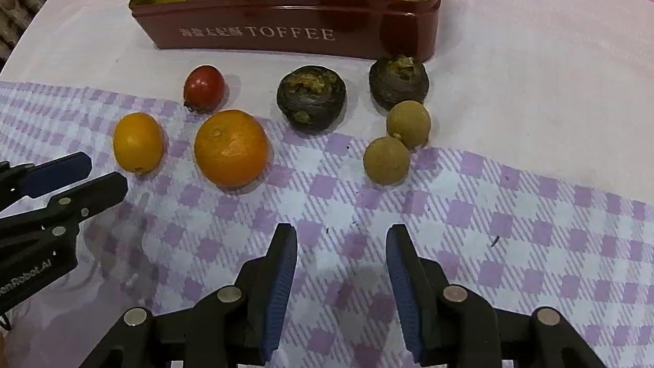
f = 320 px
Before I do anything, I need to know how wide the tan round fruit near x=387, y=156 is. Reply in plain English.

To fit around the tan round fruit near x=387, y=156, the fingers should spread 2.3 centimetres.

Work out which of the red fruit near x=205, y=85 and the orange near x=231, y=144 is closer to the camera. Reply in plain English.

Between the red fruit near x=205, y=85 and the orange near x=231, y=144, the one more in the foreground is the orange.

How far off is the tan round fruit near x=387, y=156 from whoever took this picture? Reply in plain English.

The tan round fruit near x=387, y=156 lies at roughly 15.2 centimetres from the camera.

